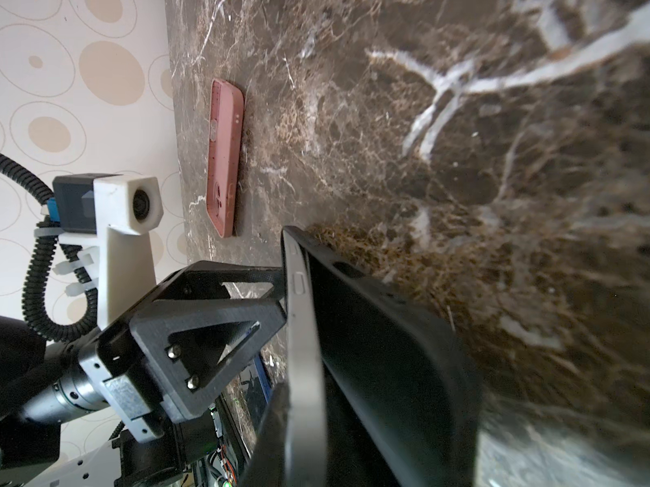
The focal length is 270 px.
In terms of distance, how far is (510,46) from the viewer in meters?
0.082

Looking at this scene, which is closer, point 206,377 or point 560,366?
point 560,366

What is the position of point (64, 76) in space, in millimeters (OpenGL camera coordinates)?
(-479, 287, -465)

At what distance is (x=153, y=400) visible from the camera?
0.147 metres

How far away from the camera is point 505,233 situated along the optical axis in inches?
3.50

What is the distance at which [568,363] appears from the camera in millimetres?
81

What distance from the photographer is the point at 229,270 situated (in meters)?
0.198

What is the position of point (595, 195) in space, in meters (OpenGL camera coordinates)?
(0.067, 0.011, -0.072)

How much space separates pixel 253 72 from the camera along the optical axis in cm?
21.8

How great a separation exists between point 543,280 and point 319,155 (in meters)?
0.117

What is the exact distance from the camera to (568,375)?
81 mm

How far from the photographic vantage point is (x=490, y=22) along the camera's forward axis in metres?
0.085

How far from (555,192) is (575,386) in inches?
1.99

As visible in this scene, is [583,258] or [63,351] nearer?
[583,258]

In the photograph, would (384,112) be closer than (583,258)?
No

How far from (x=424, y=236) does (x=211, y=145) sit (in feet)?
0.940

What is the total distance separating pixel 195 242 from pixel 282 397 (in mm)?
494
